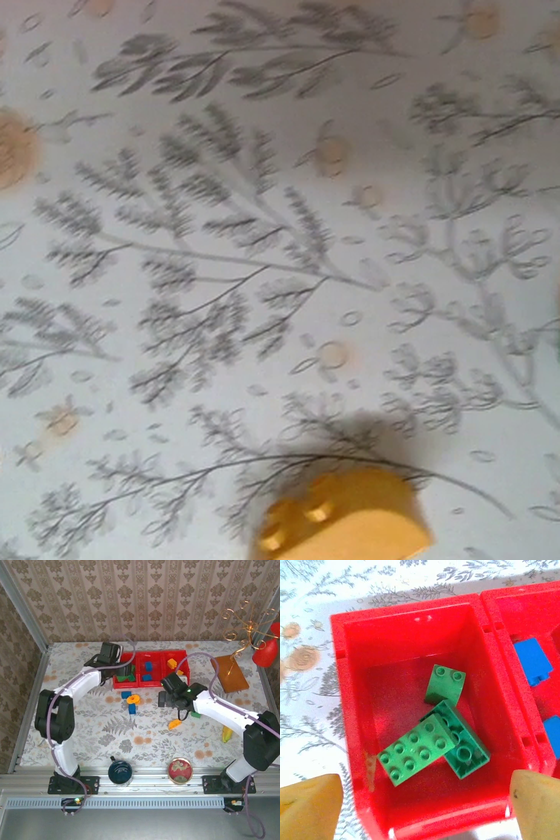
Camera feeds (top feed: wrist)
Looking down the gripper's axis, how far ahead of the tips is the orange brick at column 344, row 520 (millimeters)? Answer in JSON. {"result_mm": 44}
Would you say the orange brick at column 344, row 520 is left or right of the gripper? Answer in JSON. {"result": "right"}
